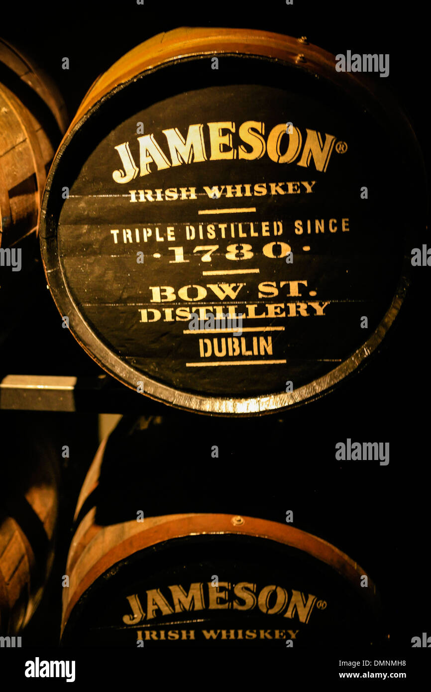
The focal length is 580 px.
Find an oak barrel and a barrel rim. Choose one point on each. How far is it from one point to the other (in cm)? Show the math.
Oak barrel: at (231, 218), depth ~ 81.5 cm
Barrel rim: at (150, 383), depth ~ 87.3 cm
Difference across the image ~ 26.3 cm
Depth difference = 87.3 - 81.5 = 5.8 cm
Total distance = sqrt(difference across the image**2 + depth difference**2) = sqrt(26.3**2 + 5.8**2) = 26.9 cm
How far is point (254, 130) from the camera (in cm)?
79.0
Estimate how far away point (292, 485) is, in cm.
101.4
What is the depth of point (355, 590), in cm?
90.8
